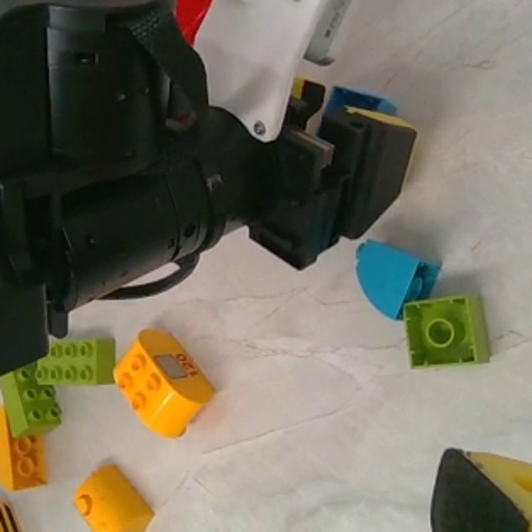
| the orange lego @ (163, 387) width, estimated (meters) | 0.047 |
| the green brick @ (446, 327) width, estimated (meters) | 0.034 |
| more remote of the green brick @ (446, 327) and the orange lego @ (163, 387) | orange lego |
